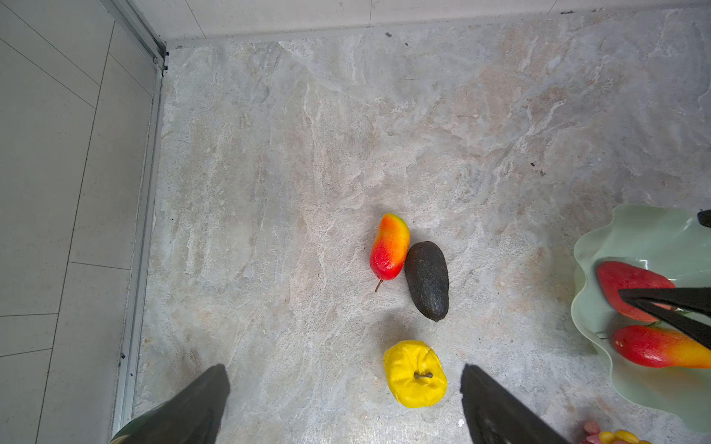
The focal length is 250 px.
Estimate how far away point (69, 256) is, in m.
0.304
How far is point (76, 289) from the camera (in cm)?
30.8
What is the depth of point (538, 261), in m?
0.346
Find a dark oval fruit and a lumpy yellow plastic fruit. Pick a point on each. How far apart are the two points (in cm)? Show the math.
Dark oval fruit: at (426, 265), depth ≈ 30.9 cm
Lumpy yellow plastic fruit: at (416, 376), depth ≈ 26.6 cm
Difference in the image plane ≈ 10.7 cm
Depth difference = 30.9 − 26.6 = 4.3 cm
Distance = √(difference in the image plane² + depth difference²) = √(10.7² + 4.3²) = 11.5 cm
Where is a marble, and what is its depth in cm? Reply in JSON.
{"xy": [494, 131], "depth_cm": 38.7}
